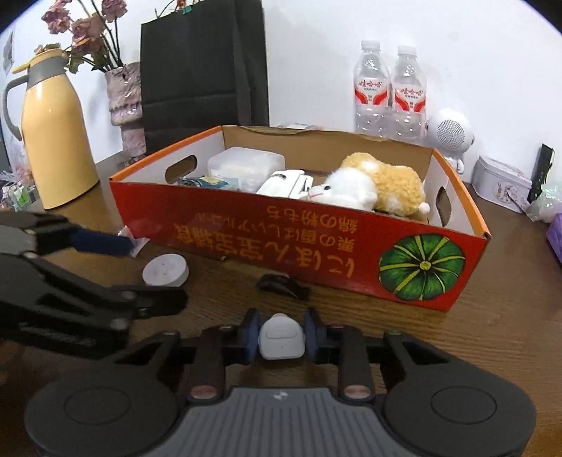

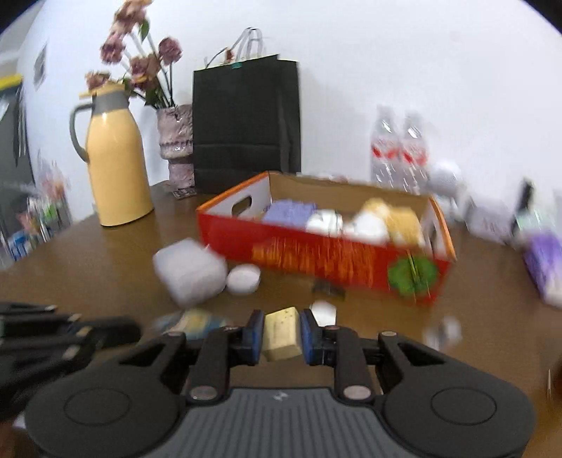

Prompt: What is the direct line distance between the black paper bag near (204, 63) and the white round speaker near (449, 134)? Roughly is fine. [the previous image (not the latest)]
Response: 17 inches.

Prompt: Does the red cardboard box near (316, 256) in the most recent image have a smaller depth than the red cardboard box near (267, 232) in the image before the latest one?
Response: No.

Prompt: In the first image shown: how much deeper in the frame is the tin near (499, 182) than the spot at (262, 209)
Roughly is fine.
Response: 6 inches.

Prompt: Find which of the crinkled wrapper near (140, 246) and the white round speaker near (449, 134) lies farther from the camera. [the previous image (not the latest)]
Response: The white round speaker.

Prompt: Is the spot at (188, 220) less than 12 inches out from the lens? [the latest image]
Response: No.

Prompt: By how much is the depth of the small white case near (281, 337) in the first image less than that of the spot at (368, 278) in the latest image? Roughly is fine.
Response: 6 inches.

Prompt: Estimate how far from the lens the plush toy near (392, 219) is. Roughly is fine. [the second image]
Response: 14 inches.

